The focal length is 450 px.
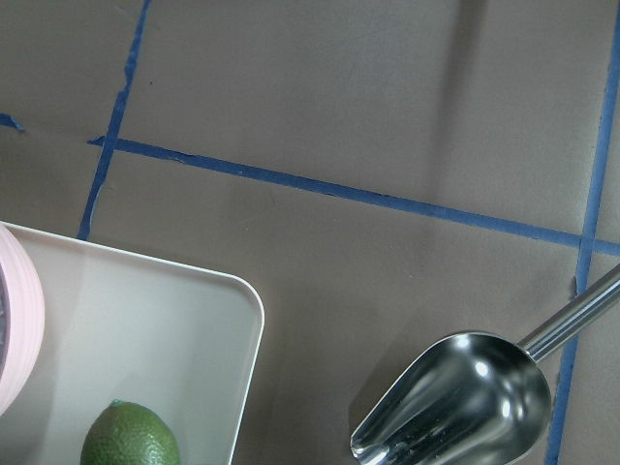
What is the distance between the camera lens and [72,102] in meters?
0.385

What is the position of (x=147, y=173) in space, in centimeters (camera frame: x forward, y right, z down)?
(37.7, -13.8, -4.8)

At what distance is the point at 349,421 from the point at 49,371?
24.2cm

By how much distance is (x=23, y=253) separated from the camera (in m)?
0.312

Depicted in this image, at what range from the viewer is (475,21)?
38.6cm

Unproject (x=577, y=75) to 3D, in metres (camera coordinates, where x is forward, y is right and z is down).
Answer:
(0.379, 0.226, -0.132)

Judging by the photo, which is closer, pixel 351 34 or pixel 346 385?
pixel 346 385

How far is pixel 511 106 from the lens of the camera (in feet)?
1.238

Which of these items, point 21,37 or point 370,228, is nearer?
point 370,228

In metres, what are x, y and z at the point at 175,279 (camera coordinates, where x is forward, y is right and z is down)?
(0.364, -0.110, 0.039)

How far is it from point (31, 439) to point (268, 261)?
0.234m

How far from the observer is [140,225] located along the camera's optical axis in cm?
37.2

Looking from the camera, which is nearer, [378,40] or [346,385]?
[346,385]

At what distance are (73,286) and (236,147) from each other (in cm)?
17.5

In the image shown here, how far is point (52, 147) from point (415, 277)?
1.063 feet

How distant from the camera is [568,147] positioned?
37.3 cm

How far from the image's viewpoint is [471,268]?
0.364m

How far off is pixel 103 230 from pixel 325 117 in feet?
0.684

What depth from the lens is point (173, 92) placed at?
38.4 centimetres

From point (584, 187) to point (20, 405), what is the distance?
49.0 centimetres

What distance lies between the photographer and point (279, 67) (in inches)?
15.16
